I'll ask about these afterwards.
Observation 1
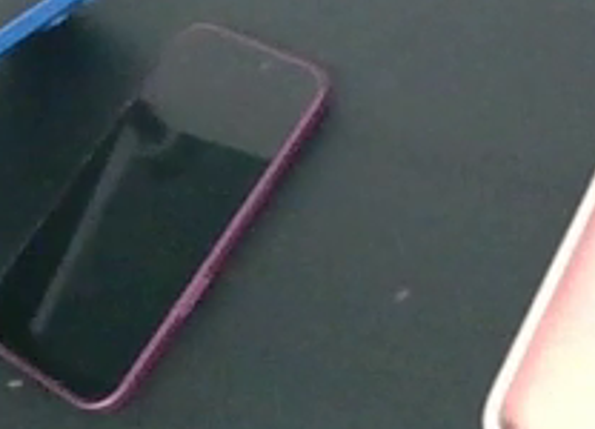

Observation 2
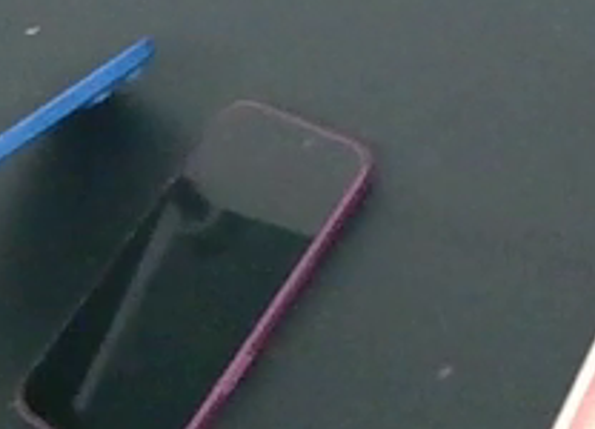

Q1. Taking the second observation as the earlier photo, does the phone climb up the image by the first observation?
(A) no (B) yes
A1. B

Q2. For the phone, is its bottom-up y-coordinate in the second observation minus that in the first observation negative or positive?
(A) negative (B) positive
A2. A

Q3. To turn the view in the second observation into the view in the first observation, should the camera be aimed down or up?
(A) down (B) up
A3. A

